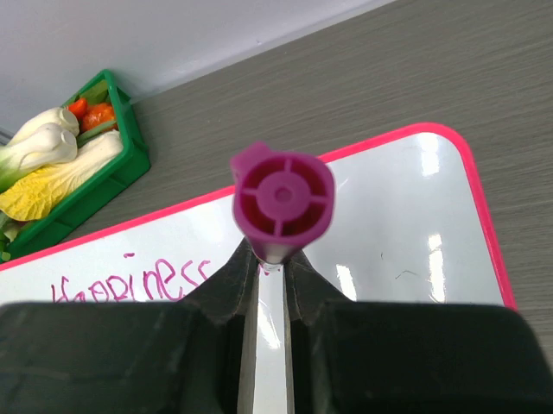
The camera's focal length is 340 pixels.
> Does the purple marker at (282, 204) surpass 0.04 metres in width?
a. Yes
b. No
b. No
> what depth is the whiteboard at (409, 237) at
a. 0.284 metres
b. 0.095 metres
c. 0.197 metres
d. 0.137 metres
c. 0.197 metres
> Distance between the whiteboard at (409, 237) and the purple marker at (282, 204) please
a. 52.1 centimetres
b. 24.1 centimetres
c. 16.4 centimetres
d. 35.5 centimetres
c. 16.4 centimetres
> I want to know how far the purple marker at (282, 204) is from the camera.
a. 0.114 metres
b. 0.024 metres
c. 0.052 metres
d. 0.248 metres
c. 0.052 metres
